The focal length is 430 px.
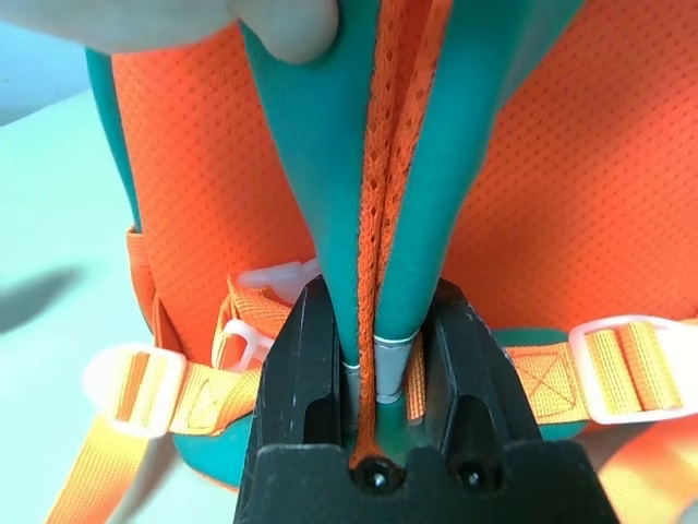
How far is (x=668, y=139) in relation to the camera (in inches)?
4.27

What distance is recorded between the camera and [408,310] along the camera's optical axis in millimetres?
89

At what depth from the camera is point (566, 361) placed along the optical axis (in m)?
0.13

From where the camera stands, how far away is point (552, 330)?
0.444 feet

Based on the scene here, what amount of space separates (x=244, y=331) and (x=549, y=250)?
92mm

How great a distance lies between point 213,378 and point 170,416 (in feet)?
0.06

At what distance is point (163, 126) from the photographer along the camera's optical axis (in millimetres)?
112

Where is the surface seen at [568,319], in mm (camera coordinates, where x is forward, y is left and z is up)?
(134, -71, -18)

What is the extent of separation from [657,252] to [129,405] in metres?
0.17

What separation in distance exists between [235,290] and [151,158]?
44 mm

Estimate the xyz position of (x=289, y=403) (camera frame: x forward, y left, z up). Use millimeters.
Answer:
(76, 9, -25)

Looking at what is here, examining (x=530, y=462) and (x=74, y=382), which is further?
(x=74, y=382)

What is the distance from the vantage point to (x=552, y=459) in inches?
2.45

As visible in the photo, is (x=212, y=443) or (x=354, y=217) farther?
(x=212, y=443)

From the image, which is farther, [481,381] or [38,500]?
[38,500]

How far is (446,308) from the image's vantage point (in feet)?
0.33

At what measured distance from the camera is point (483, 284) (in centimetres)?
12.6
